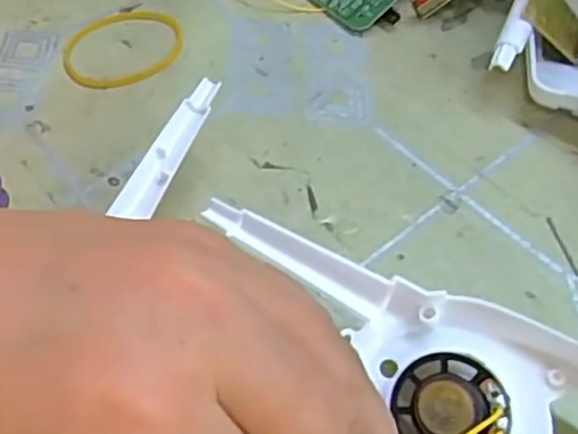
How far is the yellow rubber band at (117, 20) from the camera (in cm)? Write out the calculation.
Opposite edges: (63, 69), (181, 30)
True size: about 5.2 cm
Apparent size = sqrt((181 - 63)^2 + (69 - 30)^2) = 124 px
Focal length: about 690 px
Depth = focal length * true size / apparent size = 690 * 5.2 / 124 = 28.9 cm
